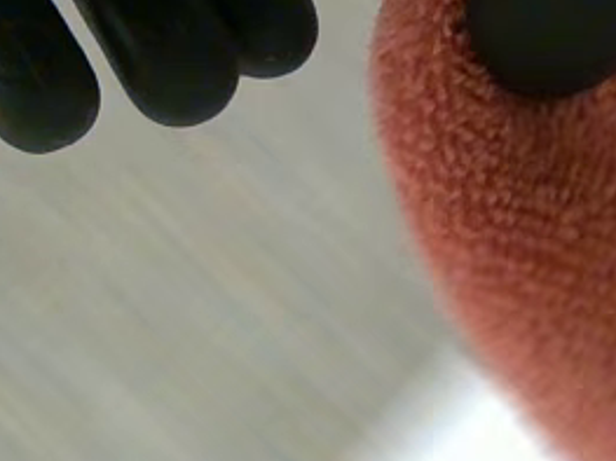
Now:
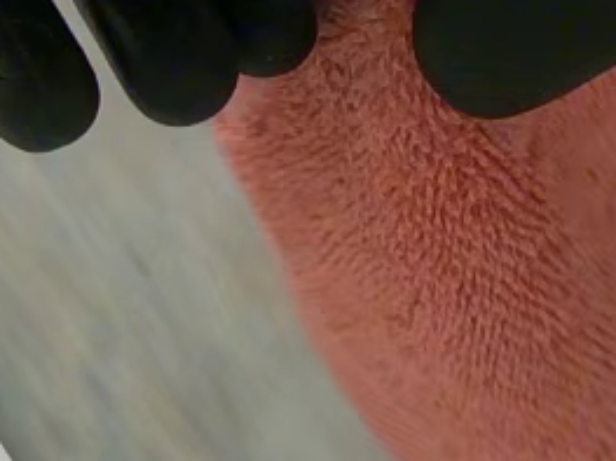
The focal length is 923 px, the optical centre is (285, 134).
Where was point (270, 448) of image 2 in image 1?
out of view
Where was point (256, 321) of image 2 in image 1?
out of view
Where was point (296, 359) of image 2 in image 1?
out of view
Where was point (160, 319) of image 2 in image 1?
out of view
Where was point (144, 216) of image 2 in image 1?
out of view
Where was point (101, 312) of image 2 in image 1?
out of view
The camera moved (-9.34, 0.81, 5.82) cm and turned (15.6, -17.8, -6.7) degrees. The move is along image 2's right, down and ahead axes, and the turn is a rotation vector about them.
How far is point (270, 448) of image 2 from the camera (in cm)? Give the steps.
Match in image 1: out of view, so can't triangulate
Depth by eye ≈ 50.4 cm
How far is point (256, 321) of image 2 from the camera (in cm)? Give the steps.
Match in image 1: out of view, so can't triangulate
Depth by eye ≈ 51.8 cm
